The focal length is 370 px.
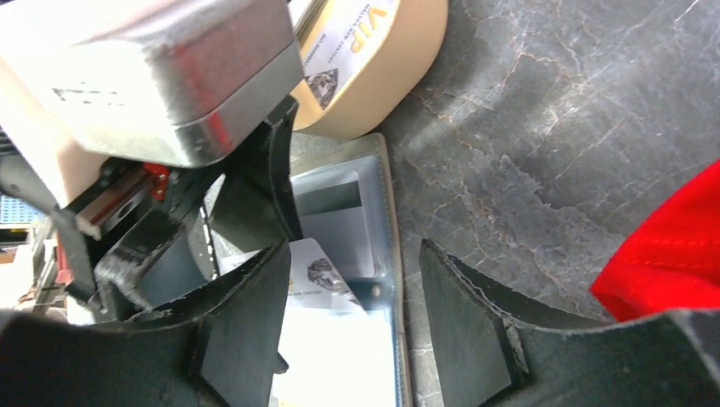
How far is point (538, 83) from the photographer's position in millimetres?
143

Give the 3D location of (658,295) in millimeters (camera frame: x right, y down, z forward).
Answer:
(66, 20, 80)

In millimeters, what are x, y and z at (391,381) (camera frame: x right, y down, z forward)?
(16, 86, 178)

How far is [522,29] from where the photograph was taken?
14.7 cm

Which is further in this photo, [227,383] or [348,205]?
[348,205]

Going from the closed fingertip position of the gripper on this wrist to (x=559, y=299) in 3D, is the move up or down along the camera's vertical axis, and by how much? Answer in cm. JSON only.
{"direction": "down", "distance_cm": 1.9}

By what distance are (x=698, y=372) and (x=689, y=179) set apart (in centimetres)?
11.1

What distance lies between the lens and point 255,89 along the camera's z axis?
7.7 centimetres

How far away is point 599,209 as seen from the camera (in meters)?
0.128

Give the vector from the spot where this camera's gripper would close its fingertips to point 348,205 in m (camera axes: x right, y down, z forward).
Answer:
(-0.003, -0.016, 0.037)

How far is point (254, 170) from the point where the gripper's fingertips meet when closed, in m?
0.053

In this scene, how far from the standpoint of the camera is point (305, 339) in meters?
0.218

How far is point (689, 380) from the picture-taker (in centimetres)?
3.3

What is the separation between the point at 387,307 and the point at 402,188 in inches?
2.33

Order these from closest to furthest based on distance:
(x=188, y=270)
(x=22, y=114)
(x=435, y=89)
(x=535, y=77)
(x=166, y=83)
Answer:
(x=166, y=83) < (x=22, y=114) < (x=188, y=270) < (x=535, y=77) < (x=435, y=89)

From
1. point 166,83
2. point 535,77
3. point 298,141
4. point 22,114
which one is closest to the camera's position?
point 166,83

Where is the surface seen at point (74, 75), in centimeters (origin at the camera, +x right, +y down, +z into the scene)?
(-5.5, -2.5, 7.1)

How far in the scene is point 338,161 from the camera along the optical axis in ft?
0.694

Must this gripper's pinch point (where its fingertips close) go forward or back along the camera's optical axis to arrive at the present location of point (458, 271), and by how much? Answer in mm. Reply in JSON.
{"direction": "back", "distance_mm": 45}

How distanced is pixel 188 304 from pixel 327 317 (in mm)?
127

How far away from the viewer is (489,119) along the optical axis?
155 millimetres

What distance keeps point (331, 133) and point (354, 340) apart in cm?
10.8

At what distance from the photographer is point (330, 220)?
19.6 cm

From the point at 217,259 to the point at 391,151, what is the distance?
19.6 cm

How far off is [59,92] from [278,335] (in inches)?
3.55

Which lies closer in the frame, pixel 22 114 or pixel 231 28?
pixel 231 28

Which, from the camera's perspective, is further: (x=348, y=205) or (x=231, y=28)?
(x=348, y=205)
